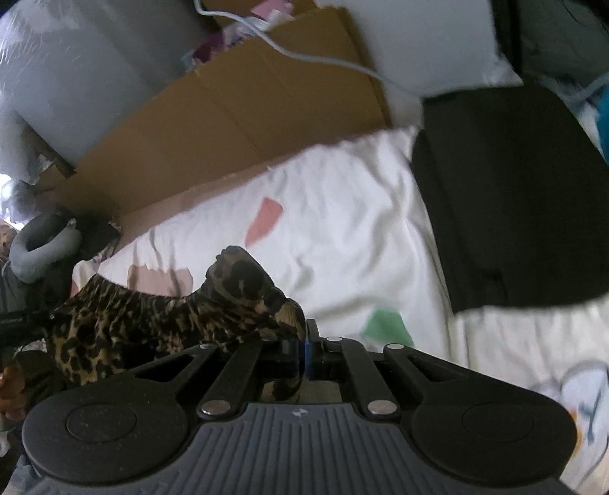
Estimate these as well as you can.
What's the range from the camera to the black folded garment near 514,197? Answer in centimetres.
=> Roughly 21.2 centimetres from the viewpoint.
Which is farther away in this picture, pixel 454,39 or the cardboard box near 235,114?
=> My answer is the cardboard box near 235,114.
Length of the straight line joining the cardboard box near 235,114 and the black folded garment near 514,197? Answer in centimetres.
=> Straight line: 40.1 centimetres.
Could you check if pixel 279,228 is closer to the camera than 20 centimetres?
=> no
What's the distance from my viewpoint to pixel 359,276? Answer in centimetres.
=> Its depth is about 28.3 centimetres.
Give the depth of pixel 504,165 relative to the camera. Answer in centimetres.
=> Maybe 22.8 centimetres.
If I'm looking through this camera, how far away is pixel 429,170? Answer in centimetres.
=> Roughly 27.8 centimetres from the viewpoint.
Determine the distance from pixel 454,39 to pixel 429,170. Answer in centimetres.
=> roughly 20.0 centimetres
